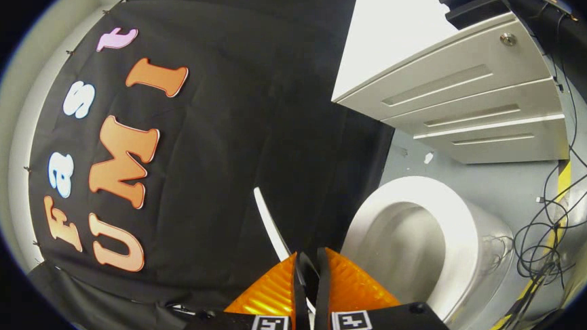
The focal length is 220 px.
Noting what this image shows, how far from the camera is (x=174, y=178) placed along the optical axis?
2.626 ft

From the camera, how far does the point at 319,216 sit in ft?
3.247

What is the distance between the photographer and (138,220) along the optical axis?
753 millimetres

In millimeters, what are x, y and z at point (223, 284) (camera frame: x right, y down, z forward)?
(-346, 651, 883)

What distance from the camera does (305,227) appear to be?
97.3cm

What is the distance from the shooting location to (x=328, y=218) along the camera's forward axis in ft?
3.299

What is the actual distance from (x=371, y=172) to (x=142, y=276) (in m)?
1.306

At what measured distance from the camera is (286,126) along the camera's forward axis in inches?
36.49

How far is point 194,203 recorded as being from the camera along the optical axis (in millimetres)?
827

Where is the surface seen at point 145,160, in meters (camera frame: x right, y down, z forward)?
(-0.603, -0.019, 0.761)

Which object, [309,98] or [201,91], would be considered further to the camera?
[309,98]

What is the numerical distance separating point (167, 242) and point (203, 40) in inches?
40.98

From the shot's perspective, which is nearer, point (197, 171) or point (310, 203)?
point (197, 171)

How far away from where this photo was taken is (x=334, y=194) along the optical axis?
1005 mm

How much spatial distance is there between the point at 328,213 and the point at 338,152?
332 mm

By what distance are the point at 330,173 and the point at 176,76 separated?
0.855 metres

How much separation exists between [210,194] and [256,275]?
19.46 inches

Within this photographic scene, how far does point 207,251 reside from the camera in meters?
0.850

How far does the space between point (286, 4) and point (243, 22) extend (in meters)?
0.225

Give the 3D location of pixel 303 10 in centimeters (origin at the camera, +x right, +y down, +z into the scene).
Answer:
(2.9, -82.0, 78.8)

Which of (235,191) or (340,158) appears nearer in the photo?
(235,191)
